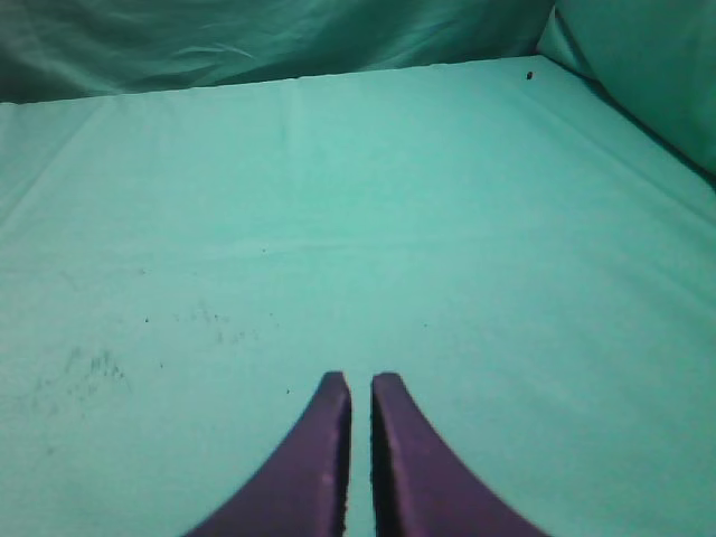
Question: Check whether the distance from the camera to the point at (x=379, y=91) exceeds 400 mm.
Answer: Yes.

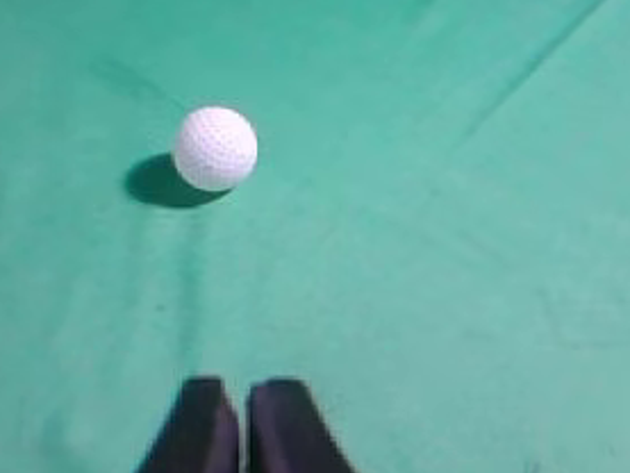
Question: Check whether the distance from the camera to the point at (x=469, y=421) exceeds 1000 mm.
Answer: No.

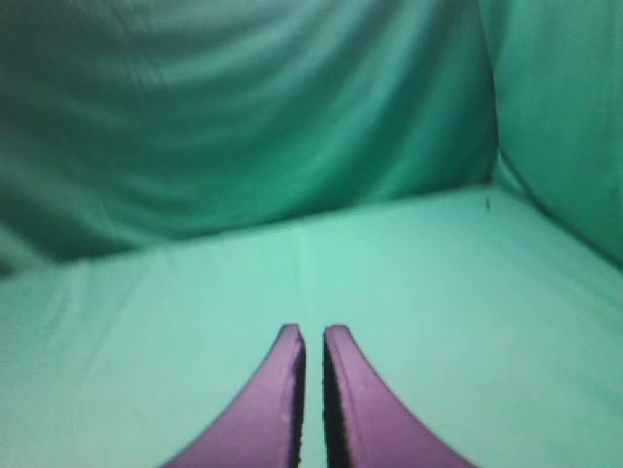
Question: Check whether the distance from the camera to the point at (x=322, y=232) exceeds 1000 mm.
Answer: No.

